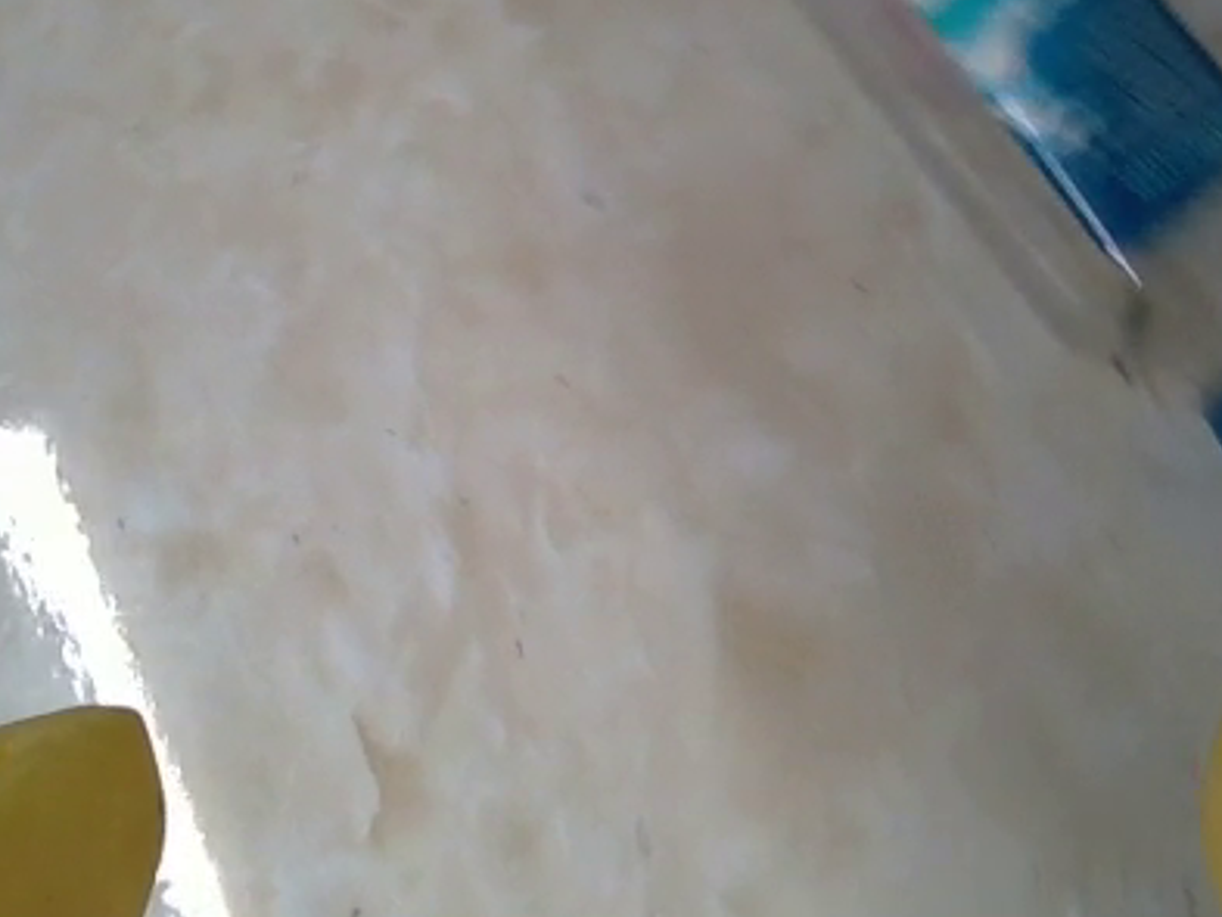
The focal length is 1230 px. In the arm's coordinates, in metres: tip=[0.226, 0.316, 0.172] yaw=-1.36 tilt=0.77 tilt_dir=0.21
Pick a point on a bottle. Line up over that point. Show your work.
Bottle: at (1136, 197)
Spot straight below the gripper: (680, 734)
Offset right in the image ≈ 0.083 m
Offset up in the image ≈ 0.093 m
Image right, in the arm's axes = (cos(yaw), sin(yaw)) = (cos(-1.36), sin(-1.36)) = (0.209, -0.978)
Image up, in the arm's axes = (-sin(yaw), cos(yaw)) = (0.978, 0.209)
Move = offset right × image right + offset up × image up = 0.083 × (0.209, -0.978) + 0.093 × (0.978, 0.209) = (0.108, -0.062) m
Target = tip + move = (0.226, 0.316) + (0.108, -0.062) = (0.334, 0.254) m
Length of the move = √(0.108² + (-0.062)²) = 0.125 m
Lined up before moving (within 0.02 m)? 0.125 ≥ 0.02, so no
